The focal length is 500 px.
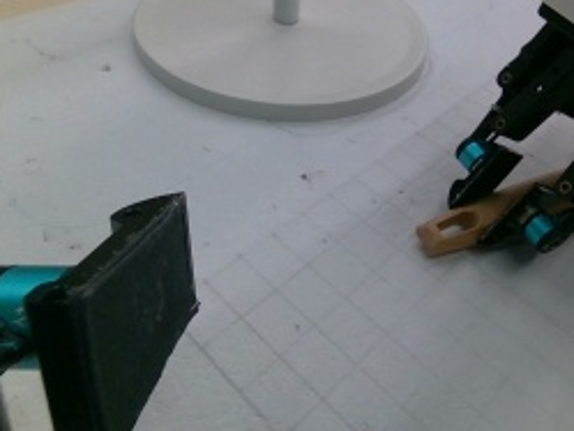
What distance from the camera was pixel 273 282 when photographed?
22.4cm

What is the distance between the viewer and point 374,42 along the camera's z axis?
0.34 meters

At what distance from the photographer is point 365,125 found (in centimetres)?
29.9

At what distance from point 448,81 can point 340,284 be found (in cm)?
18.9

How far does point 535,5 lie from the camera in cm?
42.7

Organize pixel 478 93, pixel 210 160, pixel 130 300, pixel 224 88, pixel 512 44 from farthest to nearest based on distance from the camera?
1. pixel 512 44
2. pixel 478 93
3. pixel 224 88
4. pixel 210 160
5. pixel 130 300

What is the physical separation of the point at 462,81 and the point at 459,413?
0.23 m

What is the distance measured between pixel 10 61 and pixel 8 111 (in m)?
0.05

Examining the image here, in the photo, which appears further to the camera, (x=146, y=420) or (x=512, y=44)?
(x=512, y=44)

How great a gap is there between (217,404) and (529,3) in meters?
0.44

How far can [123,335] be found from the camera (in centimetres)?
7.5

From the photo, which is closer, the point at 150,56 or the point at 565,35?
the point at 565,35

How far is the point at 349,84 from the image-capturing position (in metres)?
0.31

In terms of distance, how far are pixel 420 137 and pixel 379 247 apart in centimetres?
9.2

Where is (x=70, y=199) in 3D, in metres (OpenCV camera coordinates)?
(-0.103, -0.008, 0.252)

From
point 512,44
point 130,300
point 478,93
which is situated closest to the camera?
point 130,300

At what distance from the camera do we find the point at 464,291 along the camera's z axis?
0.732 feet

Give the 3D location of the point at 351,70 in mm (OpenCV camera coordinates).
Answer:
(42, -95, 320)

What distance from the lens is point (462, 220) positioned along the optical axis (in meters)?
0.24

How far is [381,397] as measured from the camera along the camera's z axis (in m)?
0.19

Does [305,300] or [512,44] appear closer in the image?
[305,300]

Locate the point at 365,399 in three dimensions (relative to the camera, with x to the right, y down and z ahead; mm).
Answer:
(30, 70, 190)

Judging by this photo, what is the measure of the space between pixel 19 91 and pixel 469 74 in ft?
0.95
